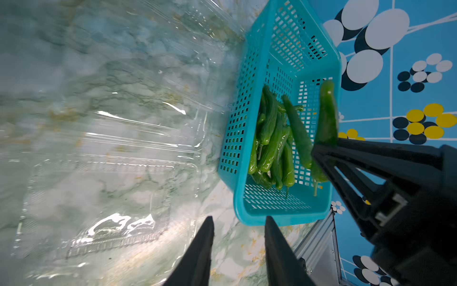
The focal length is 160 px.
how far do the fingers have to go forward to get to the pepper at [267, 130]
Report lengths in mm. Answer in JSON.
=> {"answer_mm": 178}
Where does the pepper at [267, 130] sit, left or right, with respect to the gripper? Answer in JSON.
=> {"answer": "right"}
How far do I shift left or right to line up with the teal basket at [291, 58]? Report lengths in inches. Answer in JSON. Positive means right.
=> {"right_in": 5.4}
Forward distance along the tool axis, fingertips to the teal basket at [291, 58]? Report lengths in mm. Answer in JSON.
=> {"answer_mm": 369}
